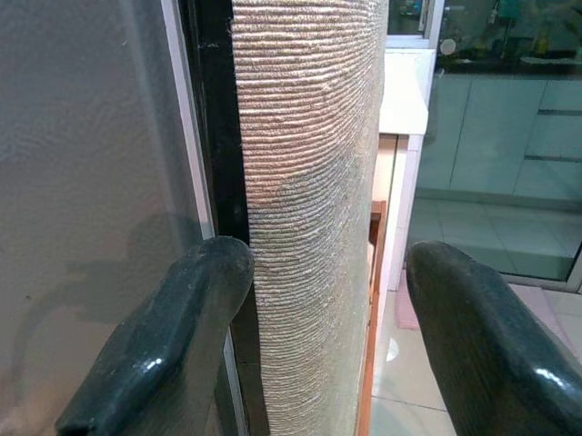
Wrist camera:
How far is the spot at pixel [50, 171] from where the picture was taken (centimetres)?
Roughly 11.0 cm.
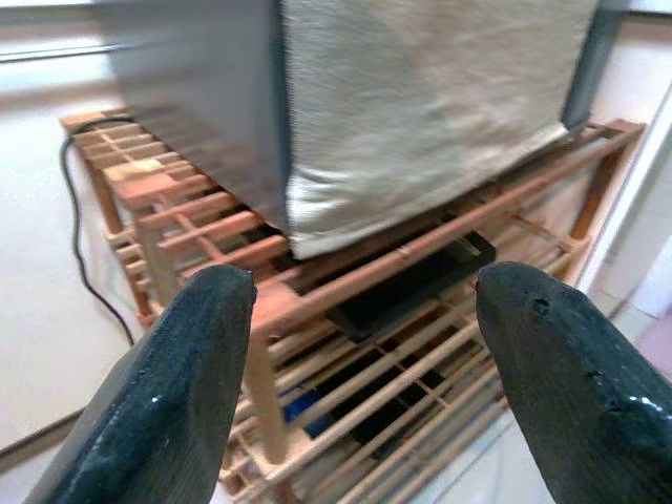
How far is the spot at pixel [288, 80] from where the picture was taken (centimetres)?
Roughly 24.3 cm.
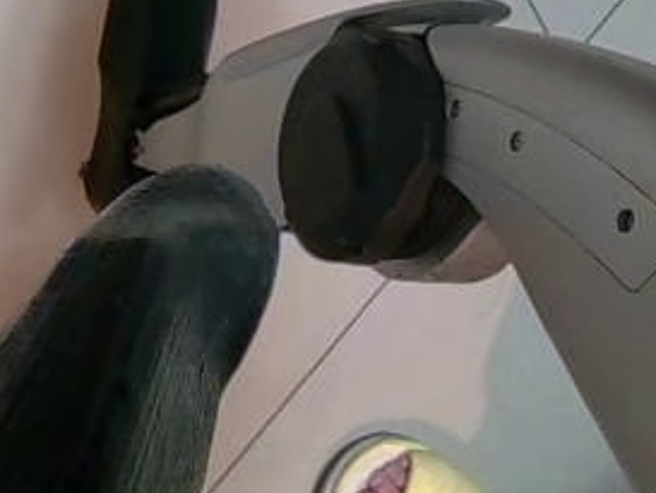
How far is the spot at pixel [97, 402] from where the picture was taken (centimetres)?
Roughly 6.5 cm.
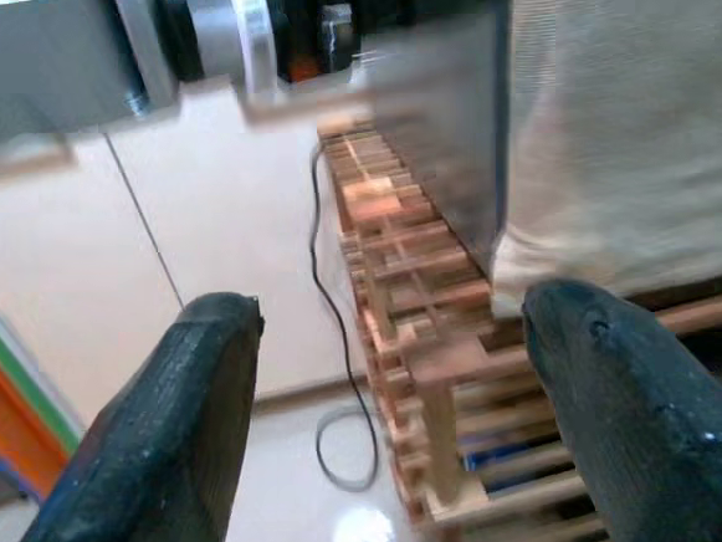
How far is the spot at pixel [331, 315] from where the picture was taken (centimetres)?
Roughly 94.1 cm.
